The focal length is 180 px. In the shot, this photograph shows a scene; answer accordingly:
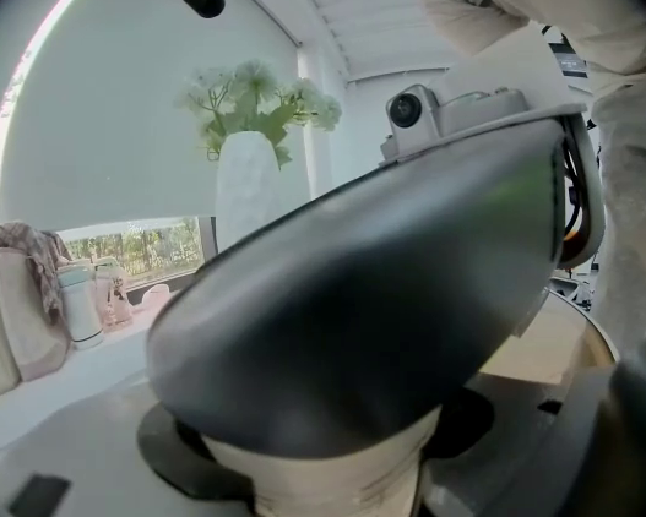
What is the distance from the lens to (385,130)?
6.491 feet

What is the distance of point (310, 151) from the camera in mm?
1535

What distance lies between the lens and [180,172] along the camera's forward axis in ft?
2.005

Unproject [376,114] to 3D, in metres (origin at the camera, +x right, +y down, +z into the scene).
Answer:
(0.673, -1.846, 1.999)

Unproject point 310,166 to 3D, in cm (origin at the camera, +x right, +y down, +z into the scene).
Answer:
(-10.9, -82.4, 156.0)

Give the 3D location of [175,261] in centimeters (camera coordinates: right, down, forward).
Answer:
(-62.6, 0.5, 67.1)

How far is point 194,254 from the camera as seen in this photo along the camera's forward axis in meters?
0.730

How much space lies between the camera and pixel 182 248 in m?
0.693

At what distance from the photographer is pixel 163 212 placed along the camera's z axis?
0.562m

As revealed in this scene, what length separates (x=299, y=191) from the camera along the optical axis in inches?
57.54

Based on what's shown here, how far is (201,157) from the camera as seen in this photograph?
682 mm

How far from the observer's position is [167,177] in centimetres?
56.6
